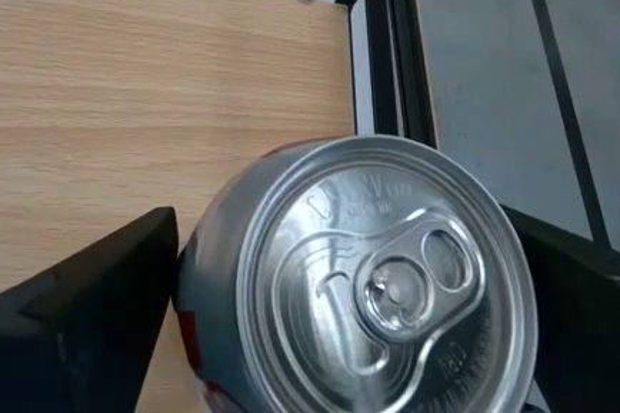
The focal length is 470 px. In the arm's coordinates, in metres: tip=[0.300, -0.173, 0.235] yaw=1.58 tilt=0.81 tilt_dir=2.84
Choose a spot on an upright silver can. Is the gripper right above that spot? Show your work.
Upright silver can: pixel (365, 277)
Spot straight below the gripper: (329, 232)
Gap right in the picture ≈ -0.005 m, ignoring height (the point only appears right of the landing spot because of the viewpoint)
Gap up in the picture ≈ -0.014 m
Picture right, in the arm's axes = (cos(yaw), sin(yaw)) = (cos(1.58), sin(1.58)) = (-0.009, 1.000)
Picture up, in the arm's axes = (-sin(yaw), cos(yaw)) = (-1.000, -0.009)
Move = gap right × picture right + gap up × picture up = -0.005 × (-0.009, 1.000) + (-0.014) × (-1.000, -0.009) = (0.014, -0.005) m
Goal = tip + move = (0.300, -0.173) + (0.014, -0.005) = (0.314, -0.178) m
Length of the move = √(0.014² + (-0.005)²) = 0.015 m
Lined up (within 0.02 m)? 0.015 < 0.02, so yes
